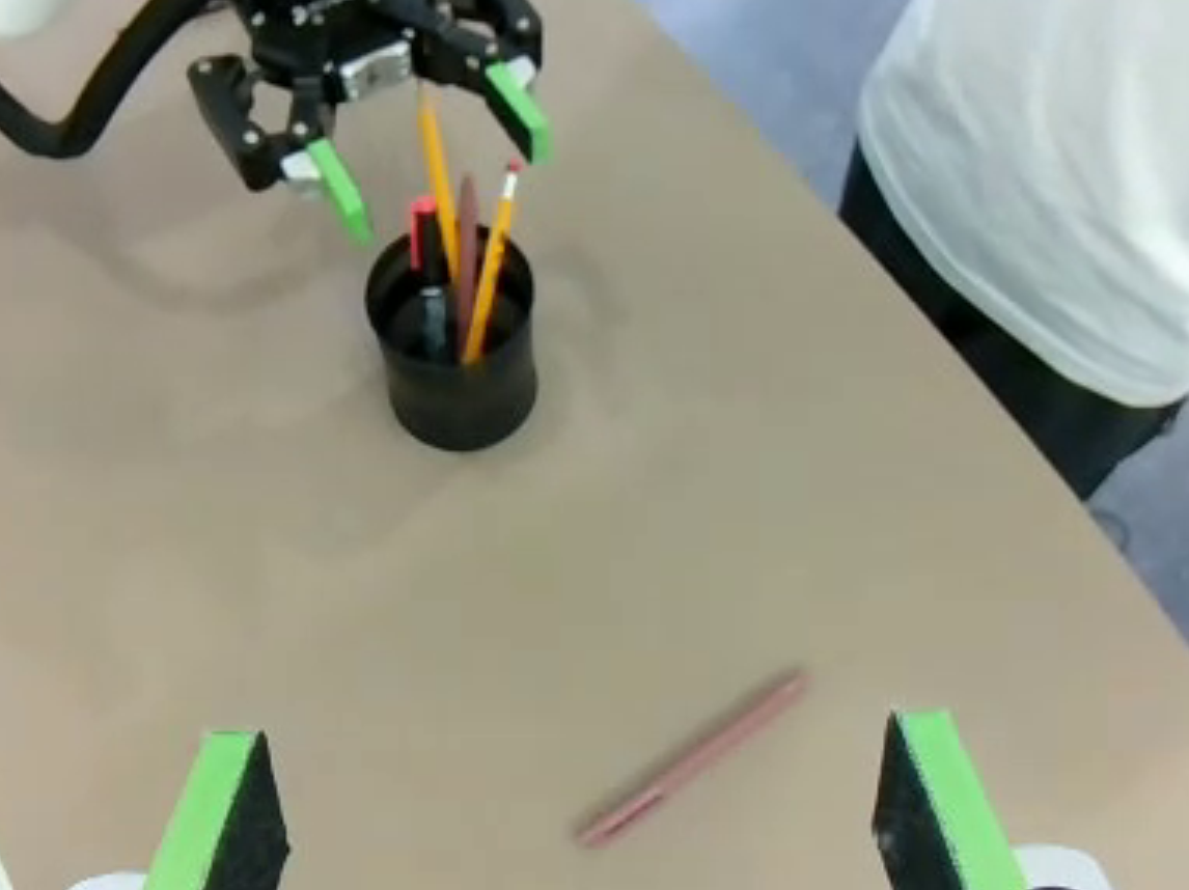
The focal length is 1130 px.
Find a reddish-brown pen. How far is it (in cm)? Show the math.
Position in the image: (686, 760)
Opposite edges: (583, 841), (807, 673)
Apparent span = √((807 - 583)² + (841 - 673)²) = 280 px
Physical span ≈ 13.9 cm
Depth = focal length · physical span / apparent span = 1130 · 13.9 / 280 = 56.1 cm
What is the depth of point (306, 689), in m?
0.55
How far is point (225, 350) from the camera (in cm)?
63.5
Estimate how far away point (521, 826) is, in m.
0.53
